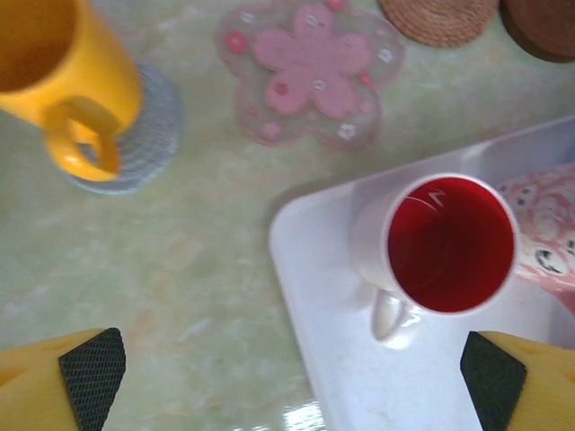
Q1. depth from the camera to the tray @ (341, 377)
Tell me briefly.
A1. The tray @ (341, 377) lies at roughly 27.4 cm from the camera.

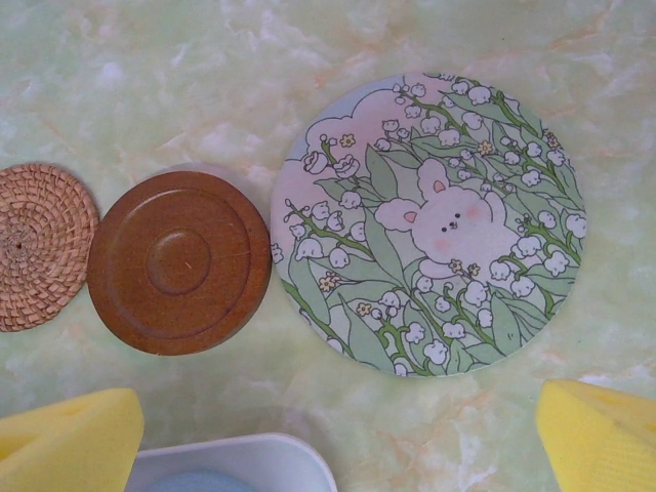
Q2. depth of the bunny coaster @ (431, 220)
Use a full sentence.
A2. The bunny coaster @ (431, 220) lies at roughly 23.0 cm from the camera.

